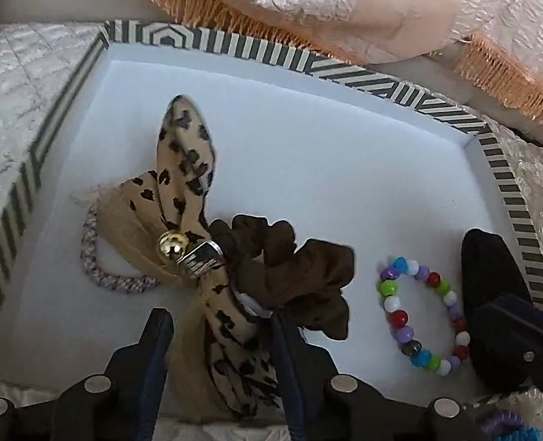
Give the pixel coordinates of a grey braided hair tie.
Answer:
(108, 279)

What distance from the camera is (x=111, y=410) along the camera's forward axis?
0.07 m

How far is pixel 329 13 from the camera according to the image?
238 millimetres

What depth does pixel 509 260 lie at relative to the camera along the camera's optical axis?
193mm

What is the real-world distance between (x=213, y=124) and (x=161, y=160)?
0.262 ft

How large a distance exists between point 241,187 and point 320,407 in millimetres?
137

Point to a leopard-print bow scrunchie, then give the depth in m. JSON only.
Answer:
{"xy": [188, 210], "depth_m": 0.137}

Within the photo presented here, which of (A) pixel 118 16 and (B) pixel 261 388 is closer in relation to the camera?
(B) pixel 261 388

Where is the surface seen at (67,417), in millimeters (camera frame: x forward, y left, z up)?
(57, 43, -43)

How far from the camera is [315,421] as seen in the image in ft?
0.23

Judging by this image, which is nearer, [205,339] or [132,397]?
[132,397]

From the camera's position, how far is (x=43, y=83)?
0.20 metres

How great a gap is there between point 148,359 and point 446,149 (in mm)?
294

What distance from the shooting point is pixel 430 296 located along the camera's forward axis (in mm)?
195

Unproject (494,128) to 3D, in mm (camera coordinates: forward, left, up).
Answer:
(357, -280, 112)

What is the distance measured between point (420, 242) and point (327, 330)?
109 mm

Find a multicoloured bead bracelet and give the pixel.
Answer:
(420, 313)

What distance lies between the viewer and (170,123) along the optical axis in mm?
135

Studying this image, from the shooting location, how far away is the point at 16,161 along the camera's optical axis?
0.17 metres

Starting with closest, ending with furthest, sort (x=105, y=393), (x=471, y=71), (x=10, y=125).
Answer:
(x=105, y=393), (x=10, y=125), (x=471, y=71)
